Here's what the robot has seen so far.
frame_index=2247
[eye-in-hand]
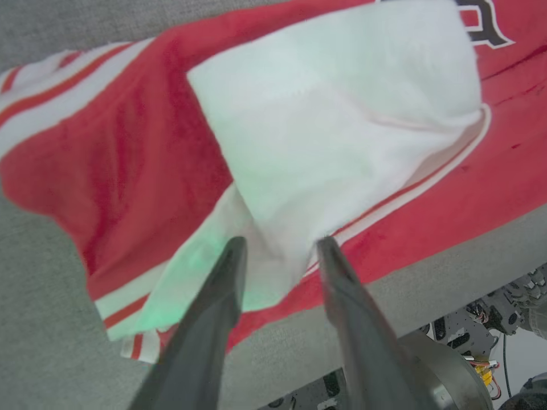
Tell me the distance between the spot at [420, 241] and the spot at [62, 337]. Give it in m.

0.218 m

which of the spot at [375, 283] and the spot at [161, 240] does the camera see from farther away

The spot at [375, 283]

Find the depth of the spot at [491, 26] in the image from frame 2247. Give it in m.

0.149 m

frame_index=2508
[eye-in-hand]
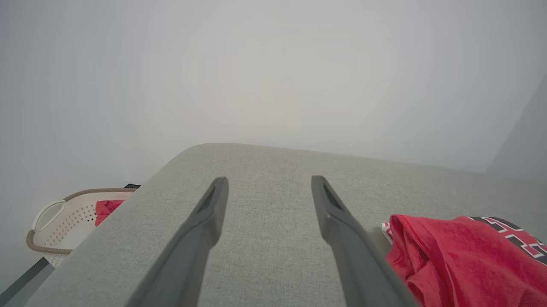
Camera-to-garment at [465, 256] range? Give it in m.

0.191 m

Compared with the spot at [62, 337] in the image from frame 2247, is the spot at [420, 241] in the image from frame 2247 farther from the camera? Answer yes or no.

Yes

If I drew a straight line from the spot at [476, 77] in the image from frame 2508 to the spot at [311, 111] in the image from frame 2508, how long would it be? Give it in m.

0.480 m

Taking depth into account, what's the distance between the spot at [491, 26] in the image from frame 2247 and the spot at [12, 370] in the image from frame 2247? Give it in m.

0.321 m

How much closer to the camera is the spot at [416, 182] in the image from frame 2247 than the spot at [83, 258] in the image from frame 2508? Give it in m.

0.067 m

